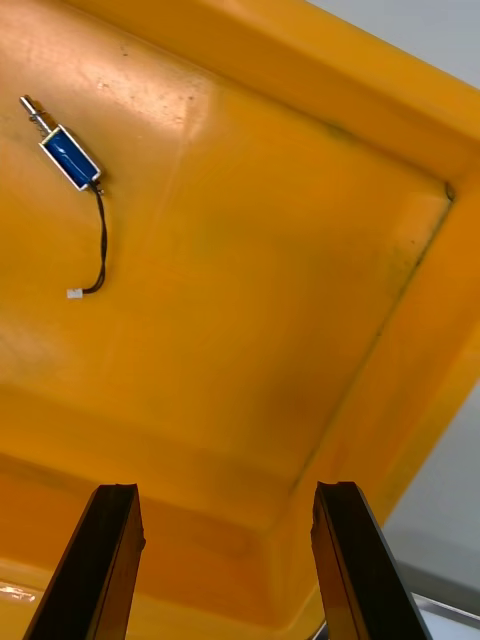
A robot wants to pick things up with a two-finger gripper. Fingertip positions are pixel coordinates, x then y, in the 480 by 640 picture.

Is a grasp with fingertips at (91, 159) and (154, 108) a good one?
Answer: No

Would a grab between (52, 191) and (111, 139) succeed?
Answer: Yes

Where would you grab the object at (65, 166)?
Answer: [[55, 187], [106, 140]]

